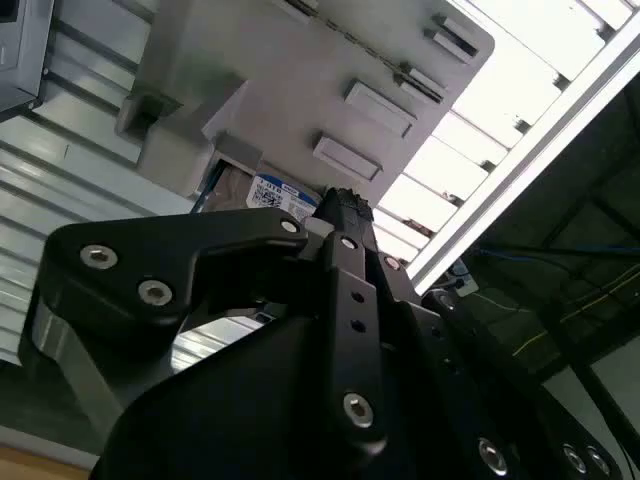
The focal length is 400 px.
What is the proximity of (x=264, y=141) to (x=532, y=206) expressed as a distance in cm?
117.7

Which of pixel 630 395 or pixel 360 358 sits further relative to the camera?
pixel 630 395

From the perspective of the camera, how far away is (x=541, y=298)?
1426mm

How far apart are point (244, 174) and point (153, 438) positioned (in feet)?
0.834

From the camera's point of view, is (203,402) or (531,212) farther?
(531,212)

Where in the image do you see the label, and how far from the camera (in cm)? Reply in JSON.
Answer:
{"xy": [278, 193], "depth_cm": 30.2}

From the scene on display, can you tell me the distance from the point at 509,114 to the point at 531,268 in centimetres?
120.8

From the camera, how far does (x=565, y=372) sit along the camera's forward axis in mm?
1554

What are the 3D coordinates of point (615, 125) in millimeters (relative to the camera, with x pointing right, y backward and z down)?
(844, -1113, -320)

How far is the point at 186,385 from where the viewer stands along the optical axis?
0.206 ft

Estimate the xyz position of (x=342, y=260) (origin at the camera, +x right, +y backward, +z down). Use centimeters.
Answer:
(0.7, -10.9, 0.6)

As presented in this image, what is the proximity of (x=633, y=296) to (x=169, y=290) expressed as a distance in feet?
5.792

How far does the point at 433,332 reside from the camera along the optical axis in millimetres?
96

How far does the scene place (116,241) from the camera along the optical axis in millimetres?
77

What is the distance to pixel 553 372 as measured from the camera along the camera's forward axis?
161.8 cm

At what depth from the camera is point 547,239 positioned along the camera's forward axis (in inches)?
51.40

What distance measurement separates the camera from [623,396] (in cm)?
130.9

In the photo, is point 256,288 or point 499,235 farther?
point 499,235
